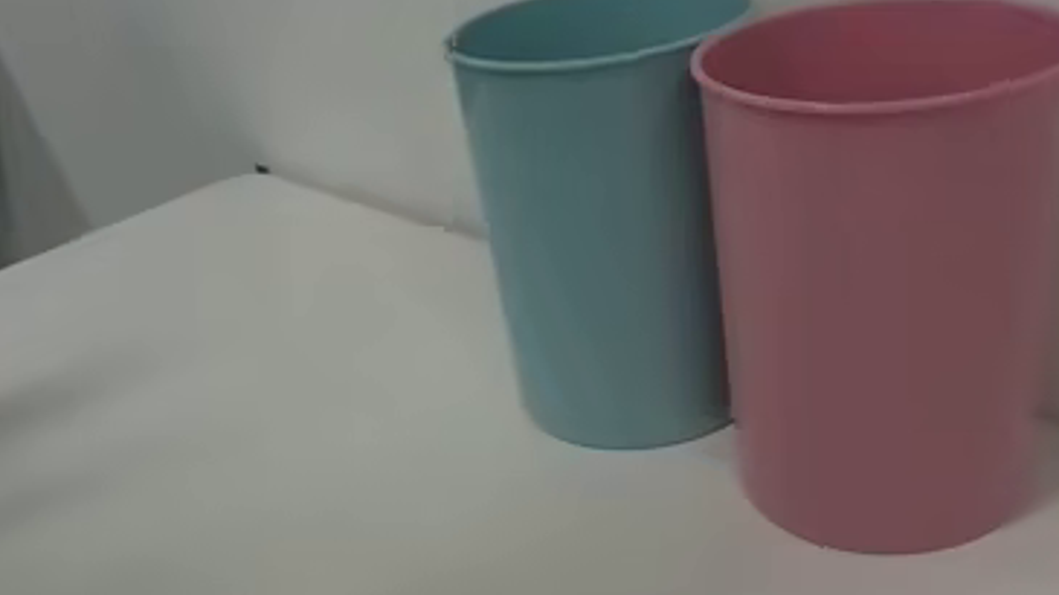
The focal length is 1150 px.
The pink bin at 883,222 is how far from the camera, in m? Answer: It's roughly 0.450 m from the lens.
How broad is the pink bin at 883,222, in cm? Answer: 14.2 cm or so.
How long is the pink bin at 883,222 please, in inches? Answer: 10.3 in end to end.
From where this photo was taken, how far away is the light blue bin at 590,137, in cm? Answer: It's about 54.1 cm away.
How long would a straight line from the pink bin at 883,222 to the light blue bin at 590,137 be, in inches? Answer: Approximately 6.2 in.
